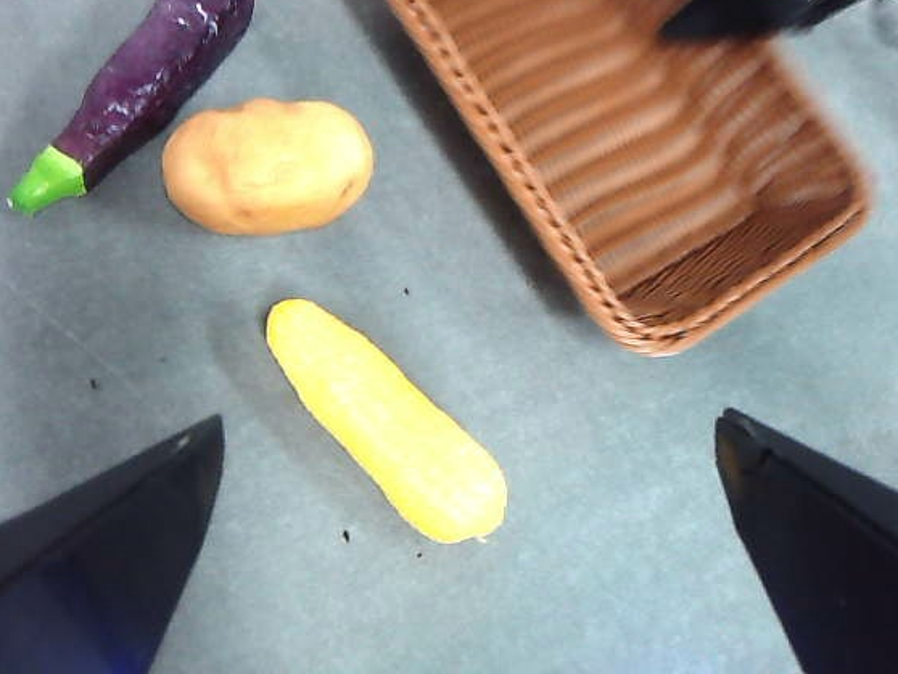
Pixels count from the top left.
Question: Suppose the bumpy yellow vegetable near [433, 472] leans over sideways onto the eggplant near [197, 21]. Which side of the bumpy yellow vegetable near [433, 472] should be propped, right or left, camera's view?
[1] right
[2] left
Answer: [2] left

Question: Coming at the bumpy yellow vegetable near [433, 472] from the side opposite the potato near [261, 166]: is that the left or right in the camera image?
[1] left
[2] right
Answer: [2] right

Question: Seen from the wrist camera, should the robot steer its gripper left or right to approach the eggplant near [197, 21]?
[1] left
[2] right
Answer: [1] left

